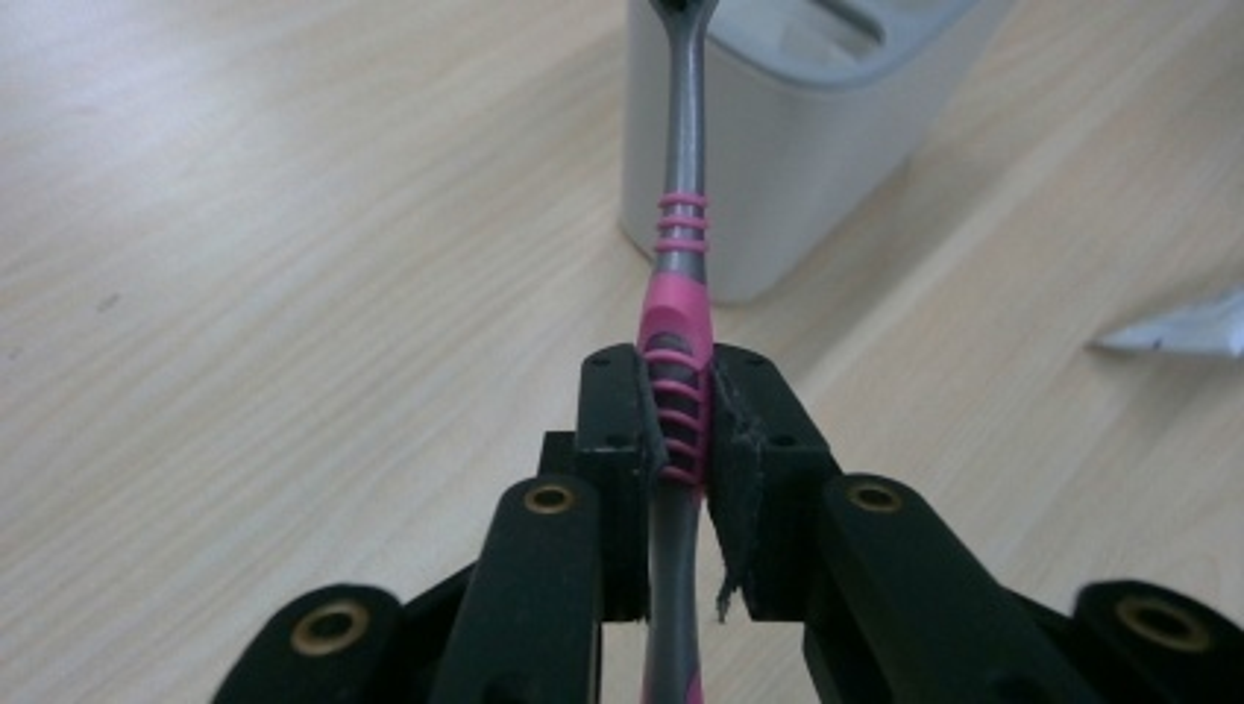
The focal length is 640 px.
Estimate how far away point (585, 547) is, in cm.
6.3
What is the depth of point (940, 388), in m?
0.238
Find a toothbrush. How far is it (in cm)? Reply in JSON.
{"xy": [676, 324], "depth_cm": 9.9}
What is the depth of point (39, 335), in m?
0.229
